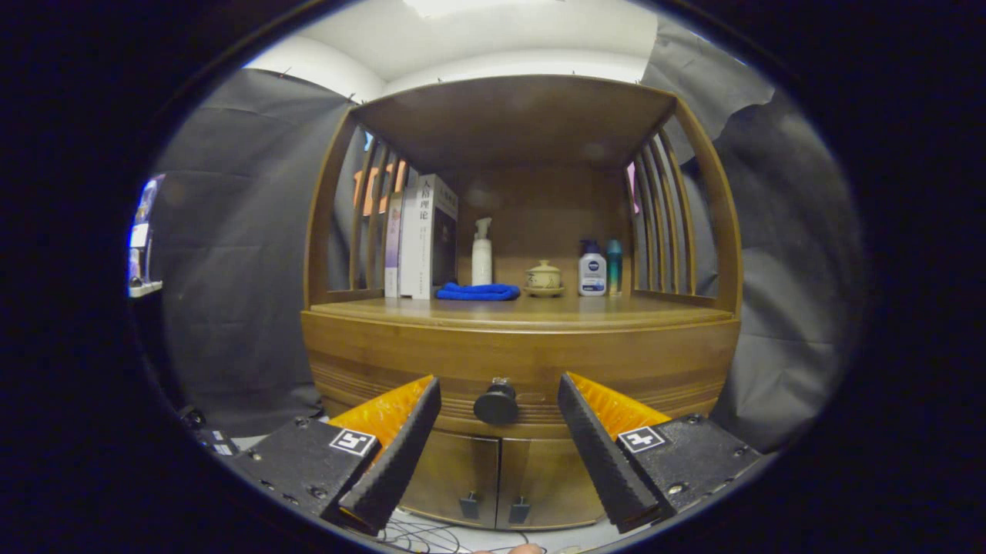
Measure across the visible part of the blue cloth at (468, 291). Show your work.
Real size: about 14.7 cm
Edges: (438, 290), (519, 293)
Size in pixels = sqrt((519 - 438)^2 + (293 - 290)^2) = 81 px
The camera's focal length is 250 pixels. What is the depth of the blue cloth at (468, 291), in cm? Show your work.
Depth = focal length * real size / size in pixels = 250 * 14.7 / 81 = 45.4 cm
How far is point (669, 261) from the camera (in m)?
0.370
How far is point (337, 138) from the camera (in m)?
0.271
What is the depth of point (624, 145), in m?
0.407
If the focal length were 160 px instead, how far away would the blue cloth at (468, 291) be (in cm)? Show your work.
Depth = focal length * real size / size in pixels = 160 * 14.7 / 81 = 29.0 cm
